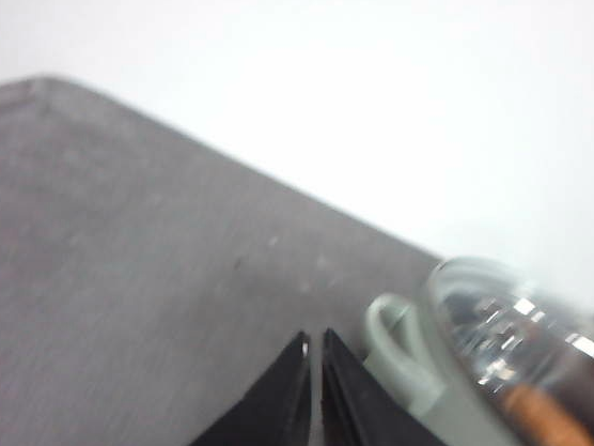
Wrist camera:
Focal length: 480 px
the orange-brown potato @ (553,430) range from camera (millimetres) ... 308
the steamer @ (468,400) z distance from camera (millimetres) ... 242
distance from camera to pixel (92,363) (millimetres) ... 326
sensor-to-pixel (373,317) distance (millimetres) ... 277
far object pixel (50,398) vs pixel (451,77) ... pixel (451,77)
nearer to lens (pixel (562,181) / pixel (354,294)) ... pixel (354,294)
